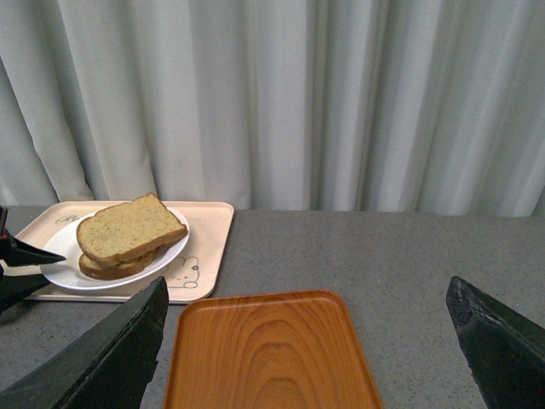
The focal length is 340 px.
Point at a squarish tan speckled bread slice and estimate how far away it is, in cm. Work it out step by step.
Pixel: (122, 232)
Edges: (80, 247), (173, 215)
Size in pixels = √((173 − 80)² + (247 − 215)²) = 98 px
Real size ≈ 13.5 cm
Depth = focal length × real size / size in pixels = 340 × 13.5 / 98 = 46.8 cm
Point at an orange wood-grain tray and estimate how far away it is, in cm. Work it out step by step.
Pixel: (284, 349)
Edges: (173, 349), (361, 349)
Size in pixels = 361 − 173 = 188 px
Real size ≈ 22.1 cm
Depth = focal length × real size / size in pixels = 340 × 22.1 / 188 = 40.0 cm
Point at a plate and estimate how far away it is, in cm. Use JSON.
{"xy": [65, 274], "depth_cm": 50.3}
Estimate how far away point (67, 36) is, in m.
0.516
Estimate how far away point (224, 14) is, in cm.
51.8
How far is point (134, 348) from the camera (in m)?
0.079
